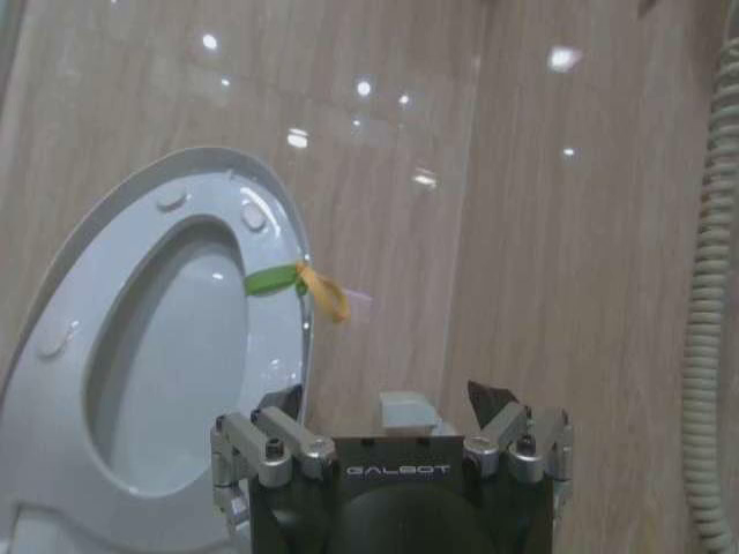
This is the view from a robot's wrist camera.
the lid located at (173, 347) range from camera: 568 millimetres
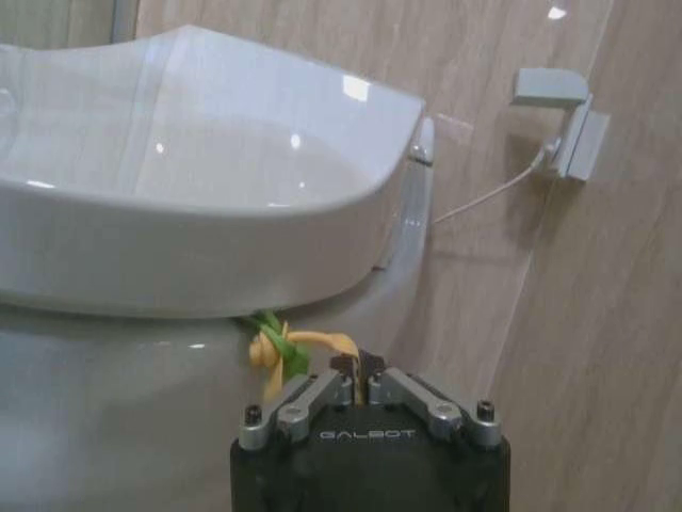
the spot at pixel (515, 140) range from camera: 765 millimetres
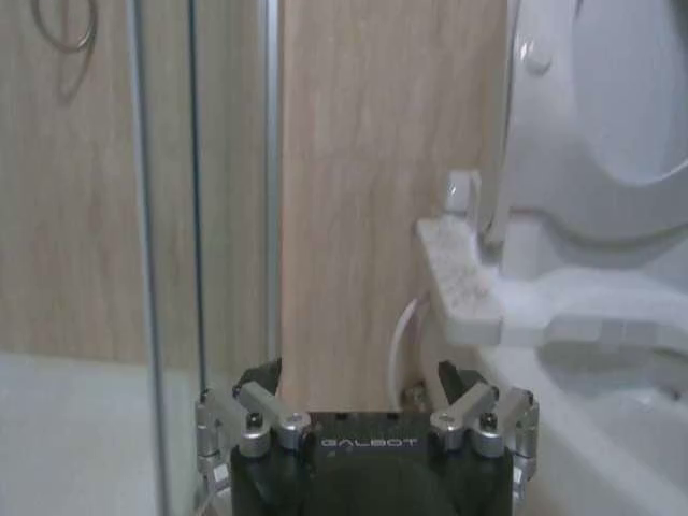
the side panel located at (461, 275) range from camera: 477 millimetres
